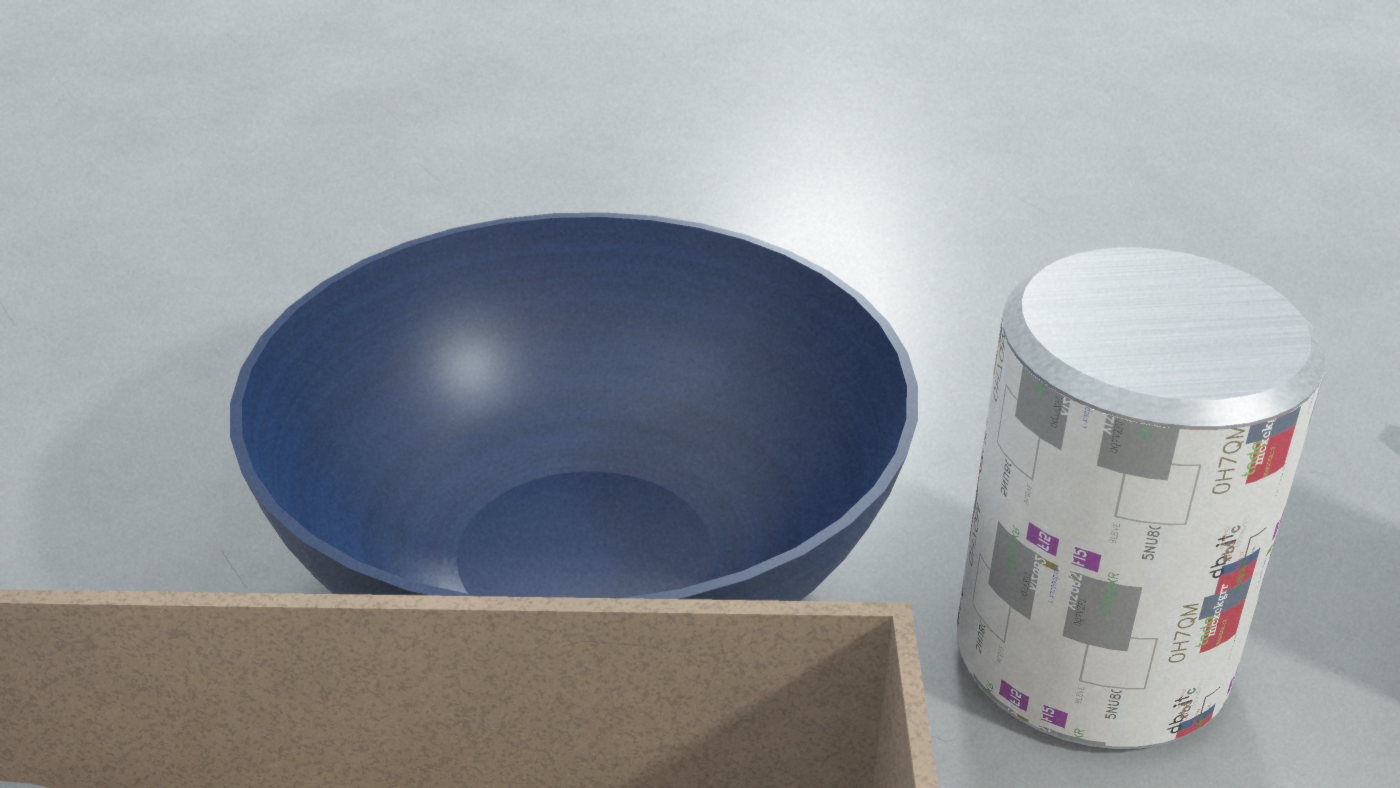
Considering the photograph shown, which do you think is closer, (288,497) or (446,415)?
(288,497)

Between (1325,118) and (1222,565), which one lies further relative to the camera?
(1325,118)

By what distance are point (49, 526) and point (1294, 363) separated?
35.1 centimetres

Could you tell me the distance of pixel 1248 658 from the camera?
1.428 ft

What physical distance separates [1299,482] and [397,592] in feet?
0.961

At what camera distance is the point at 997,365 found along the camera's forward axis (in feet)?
1.250

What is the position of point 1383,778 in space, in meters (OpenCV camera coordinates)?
(0.173, 0.097, 0.401)

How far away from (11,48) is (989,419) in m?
0.571

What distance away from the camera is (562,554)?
1.510 feet

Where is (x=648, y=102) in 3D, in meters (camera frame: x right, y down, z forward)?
(-0.023, -0.132, 0.719)

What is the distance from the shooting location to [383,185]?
0.651 metres

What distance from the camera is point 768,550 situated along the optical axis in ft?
1.489

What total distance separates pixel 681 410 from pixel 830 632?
168 mm

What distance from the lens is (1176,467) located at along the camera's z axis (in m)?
0.350

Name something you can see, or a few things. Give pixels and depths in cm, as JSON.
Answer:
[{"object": "bowl", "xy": [576, 415], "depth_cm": 50.3}]

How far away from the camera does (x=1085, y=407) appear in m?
0.351

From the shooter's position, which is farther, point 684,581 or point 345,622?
point 684,581

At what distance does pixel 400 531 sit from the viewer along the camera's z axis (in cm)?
45.9
